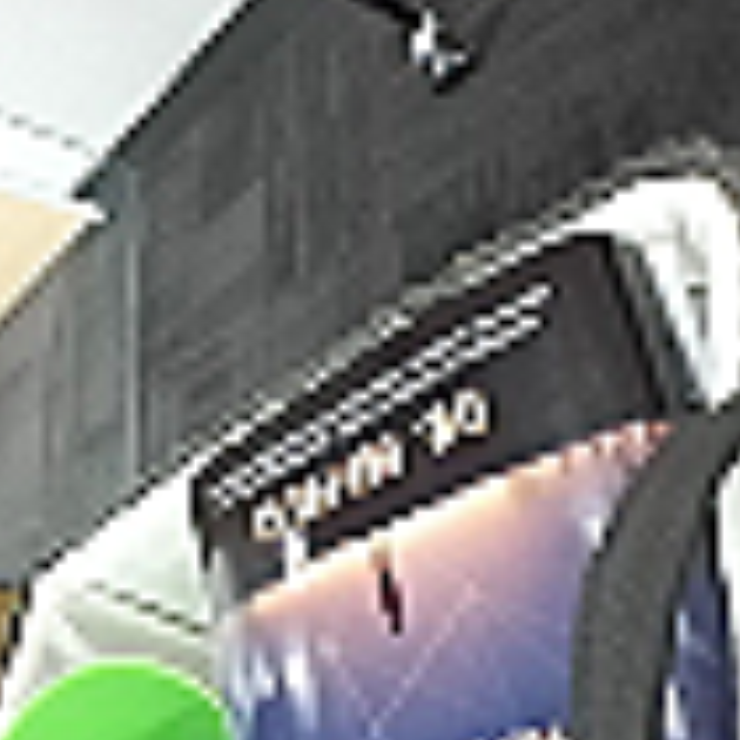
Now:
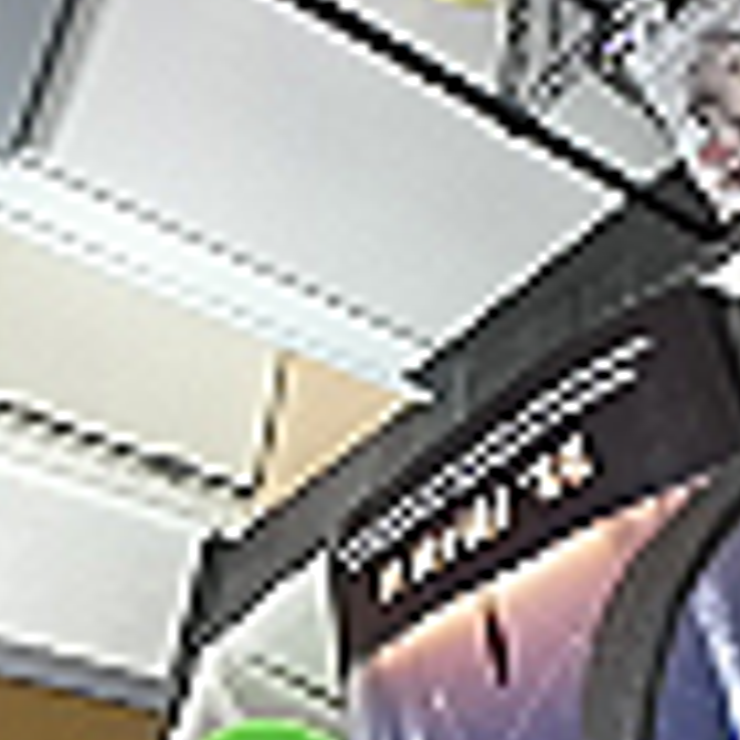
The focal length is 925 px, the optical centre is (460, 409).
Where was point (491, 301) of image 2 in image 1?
[157, 89]
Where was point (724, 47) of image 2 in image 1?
out of view
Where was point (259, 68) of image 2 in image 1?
out of view
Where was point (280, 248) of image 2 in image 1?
out of view
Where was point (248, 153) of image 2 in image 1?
out of view
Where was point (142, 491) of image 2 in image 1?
out of view
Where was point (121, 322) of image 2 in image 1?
out of view
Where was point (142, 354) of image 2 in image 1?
out of view
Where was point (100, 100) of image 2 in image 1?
out of view
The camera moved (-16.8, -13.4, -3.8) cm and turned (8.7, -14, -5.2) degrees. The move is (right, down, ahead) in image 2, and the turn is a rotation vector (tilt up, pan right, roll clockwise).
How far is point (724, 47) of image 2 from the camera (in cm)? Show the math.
Same point in image 1: out of view, so can't triangulate
Depth by eye ≈ 120.8 cm
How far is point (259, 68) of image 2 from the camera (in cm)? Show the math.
Same point in image 1: out of view, so can't triangulate
Depth by eye ≈ 161.3 cm
